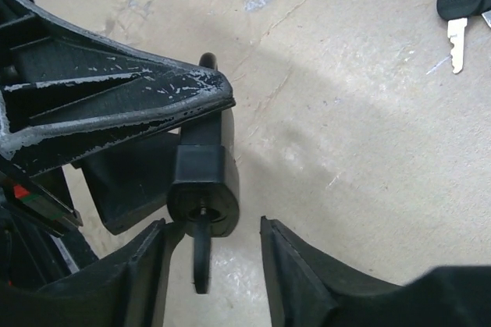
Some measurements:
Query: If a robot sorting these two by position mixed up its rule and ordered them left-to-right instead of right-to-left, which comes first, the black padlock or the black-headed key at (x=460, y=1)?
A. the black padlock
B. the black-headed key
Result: A.
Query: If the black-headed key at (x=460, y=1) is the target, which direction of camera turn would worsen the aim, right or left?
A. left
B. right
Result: A.
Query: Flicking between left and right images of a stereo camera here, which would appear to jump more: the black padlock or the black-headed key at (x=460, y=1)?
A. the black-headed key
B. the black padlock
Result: B.
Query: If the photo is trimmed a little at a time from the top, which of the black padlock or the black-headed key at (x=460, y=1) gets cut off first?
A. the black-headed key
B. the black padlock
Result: A.
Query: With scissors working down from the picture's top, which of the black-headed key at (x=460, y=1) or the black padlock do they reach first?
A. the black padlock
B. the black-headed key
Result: B.
